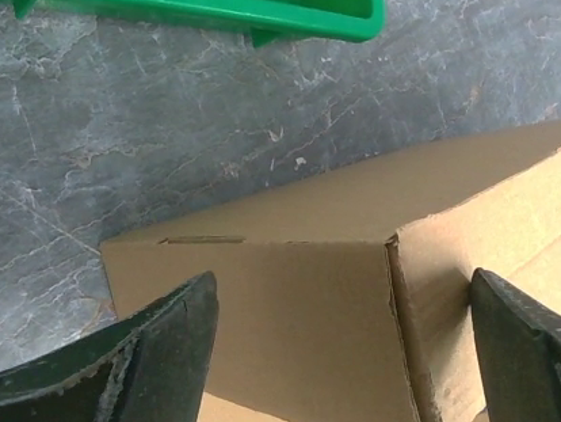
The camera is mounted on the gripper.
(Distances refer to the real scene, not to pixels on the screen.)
Based on this photo, what's the distance between the spot at pixel (52,18) and the spot at pixel (106,190)? No need to be exact. 3in.
Could you estimate how far the spot at pixel (511,179) is from the camera? No need to be exact. 6in.
i need the depth for the spot at pixel (106,190)
No need to be exact. 11in.
